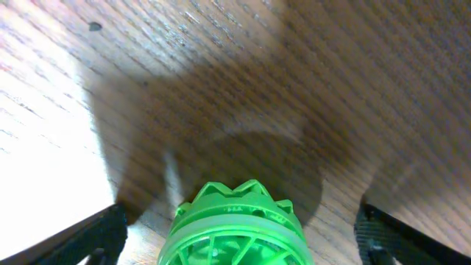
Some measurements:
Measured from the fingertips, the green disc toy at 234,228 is 29 mm away.
